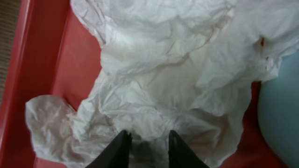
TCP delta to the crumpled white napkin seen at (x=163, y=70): 1.0 cm right, 3.8 cm up, 2.1 cm forward.
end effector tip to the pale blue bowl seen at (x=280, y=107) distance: 7.8 cm.
